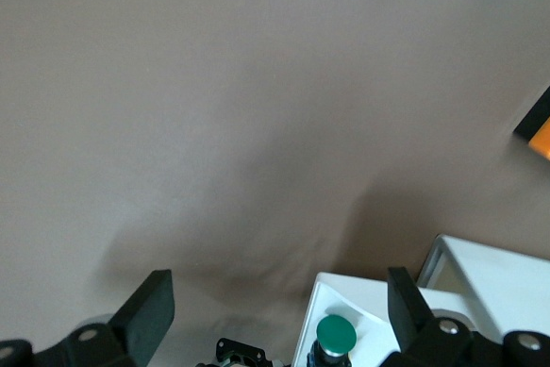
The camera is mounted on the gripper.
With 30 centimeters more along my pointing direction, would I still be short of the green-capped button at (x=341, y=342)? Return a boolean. false
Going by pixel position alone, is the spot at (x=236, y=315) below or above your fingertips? The spot at (x=236, y=315) appears below the fingertips in the image.
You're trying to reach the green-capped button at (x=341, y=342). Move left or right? It's right for the green-capped button at (x=341, y=342).
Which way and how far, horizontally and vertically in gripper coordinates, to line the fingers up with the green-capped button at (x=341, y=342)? The gripper should go 5.0 centimeters right and 16.9 centimeters down.
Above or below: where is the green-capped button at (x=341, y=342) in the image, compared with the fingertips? The green-capped button at (x=341, y=342) appears below the fingertips in the image.
